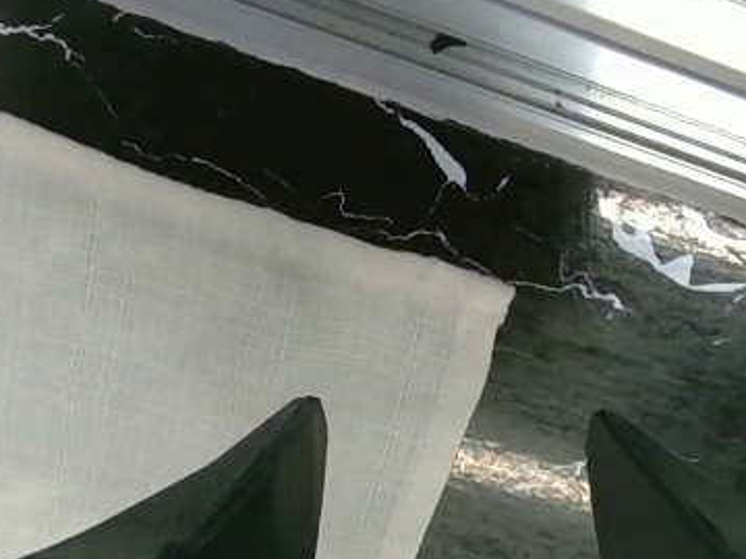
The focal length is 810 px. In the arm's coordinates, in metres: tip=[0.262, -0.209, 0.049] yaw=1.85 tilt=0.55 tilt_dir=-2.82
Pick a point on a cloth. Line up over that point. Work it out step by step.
Cloth: at (38, 328)
Going straight down, the gripper lands at: (453, 358)
Gap right in the image ≈ -0.094 m
Gap up in the image ≈ 0.008 m
Image right, in the arm's axes = (cos(yaw), sin(yaw)) = (cos(1.85), sin(1.85)) = (-0.276, 0.961)
Image up, in the arm's axes = (-sin(yaw), cos(yaw)) = (-0.961, -0.276)
Move = gap right * image right + gap up * image up = -0.094 * (-0.276, 0.961) + 0.008 * (-0.961, -0.276) = (0.018, -0.093) m
Target = tip + move = (0.262, -0.209) + (0.018, -0.093) = (0.280, -0.302) m
Length of the move = sqrt(0.018^2 + (-0.093)^2) = 0.095 m
Lined up before the move (within 0.02 m)? 0.095 >= 0.02, so no
